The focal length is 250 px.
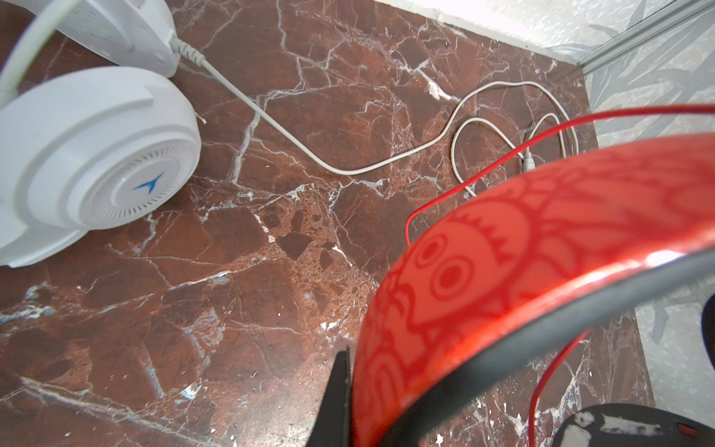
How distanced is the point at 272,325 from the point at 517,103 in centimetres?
47.5

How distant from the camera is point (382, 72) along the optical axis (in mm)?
302

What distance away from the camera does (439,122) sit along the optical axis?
13.05 inches

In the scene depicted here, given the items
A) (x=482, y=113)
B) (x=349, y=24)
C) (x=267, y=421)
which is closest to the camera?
(x=267, y=421)

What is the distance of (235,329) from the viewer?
0.20 metres

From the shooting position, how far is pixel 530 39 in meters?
0.48

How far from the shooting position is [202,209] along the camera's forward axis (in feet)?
0.67

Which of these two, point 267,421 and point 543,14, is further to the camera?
point 543,14

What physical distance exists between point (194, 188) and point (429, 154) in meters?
0.26

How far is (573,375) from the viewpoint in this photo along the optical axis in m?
0.39

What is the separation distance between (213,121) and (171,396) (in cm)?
20.3

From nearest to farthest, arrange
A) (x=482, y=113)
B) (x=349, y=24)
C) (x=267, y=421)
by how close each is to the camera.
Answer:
(x=267, y=421) < (x=349, y=24) < (x=482, y=113)

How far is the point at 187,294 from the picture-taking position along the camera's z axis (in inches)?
7.63

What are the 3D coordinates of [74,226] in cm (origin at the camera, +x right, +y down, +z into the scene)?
(-14.8, 0.2, 13.1)

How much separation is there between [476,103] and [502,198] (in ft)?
1.24

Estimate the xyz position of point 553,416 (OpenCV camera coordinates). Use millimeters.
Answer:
(279, 257, 354)

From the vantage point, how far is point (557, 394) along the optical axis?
364 millimetres

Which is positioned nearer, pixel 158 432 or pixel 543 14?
pixel 158 432

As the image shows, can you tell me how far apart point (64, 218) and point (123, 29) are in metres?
0.11

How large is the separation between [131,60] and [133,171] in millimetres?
104

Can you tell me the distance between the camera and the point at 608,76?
551mm

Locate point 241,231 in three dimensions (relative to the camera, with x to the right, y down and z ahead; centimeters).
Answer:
(-9.9, 0.7, 21.5)

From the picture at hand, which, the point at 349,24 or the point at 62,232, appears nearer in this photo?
the point at 62,232
